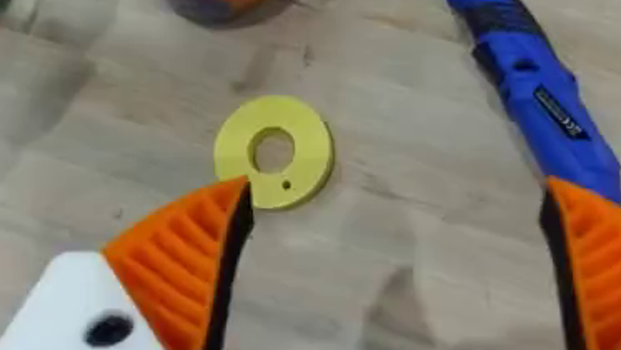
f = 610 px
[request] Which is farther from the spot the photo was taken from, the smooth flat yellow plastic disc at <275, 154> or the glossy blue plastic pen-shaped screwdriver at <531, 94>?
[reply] The smooth flat yellow plastic disc is deeper.
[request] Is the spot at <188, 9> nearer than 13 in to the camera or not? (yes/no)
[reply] no
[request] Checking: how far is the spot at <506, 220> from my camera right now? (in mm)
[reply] 437 mm or so.
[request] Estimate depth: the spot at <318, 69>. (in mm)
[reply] Depth: 492 mm.
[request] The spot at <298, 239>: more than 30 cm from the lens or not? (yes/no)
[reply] yes
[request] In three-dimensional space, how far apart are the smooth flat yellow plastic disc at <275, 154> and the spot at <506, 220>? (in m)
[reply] I'd say 0.183 m.
